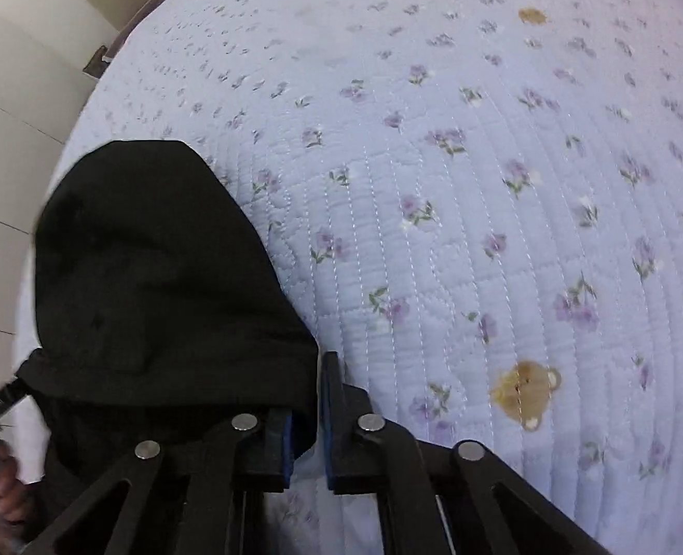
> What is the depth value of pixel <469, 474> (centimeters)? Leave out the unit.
6.3
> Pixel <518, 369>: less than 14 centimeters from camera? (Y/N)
Y.
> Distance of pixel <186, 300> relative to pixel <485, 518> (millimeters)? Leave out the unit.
137
